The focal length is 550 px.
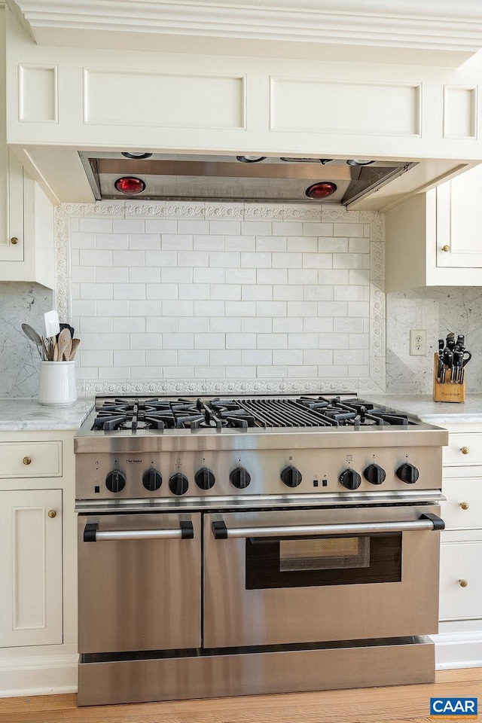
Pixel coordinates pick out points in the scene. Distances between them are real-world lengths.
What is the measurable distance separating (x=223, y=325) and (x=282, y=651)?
4.65ft

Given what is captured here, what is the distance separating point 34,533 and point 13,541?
0.25 feet

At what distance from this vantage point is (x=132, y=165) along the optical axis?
2268 mm

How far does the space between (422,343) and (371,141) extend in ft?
3.70

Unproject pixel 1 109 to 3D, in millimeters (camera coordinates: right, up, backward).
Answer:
(-902, 950, -2061)

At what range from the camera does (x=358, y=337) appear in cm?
273

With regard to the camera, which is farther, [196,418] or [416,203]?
[416,203]

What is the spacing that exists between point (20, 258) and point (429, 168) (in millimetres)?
1630

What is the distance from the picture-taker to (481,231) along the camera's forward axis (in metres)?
2.37

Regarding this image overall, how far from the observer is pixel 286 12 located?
5.93 feet

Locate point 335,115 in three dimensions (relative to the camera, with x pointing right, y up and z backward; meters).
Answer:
(0.34, 0.89, -1.98)

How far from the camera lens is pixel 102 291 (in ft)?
8.46

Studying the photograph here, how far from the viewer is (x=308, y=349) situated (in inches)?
107

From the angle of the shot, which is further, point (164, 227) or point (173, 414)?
point (164, 227)

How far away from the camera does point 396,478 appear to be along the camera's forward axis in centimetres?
193

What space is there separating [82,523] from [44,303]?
45.1 inches

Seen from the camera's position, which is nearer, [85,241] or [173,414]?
[173,414]

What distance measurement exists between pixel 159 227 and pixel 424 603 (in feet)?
6.36

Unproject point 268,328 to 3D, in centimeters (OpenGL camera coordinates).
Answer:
(13, 16, -268)

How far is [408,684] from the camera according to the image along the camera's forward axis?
1.97m

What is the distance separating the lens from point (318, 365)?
2713 mm
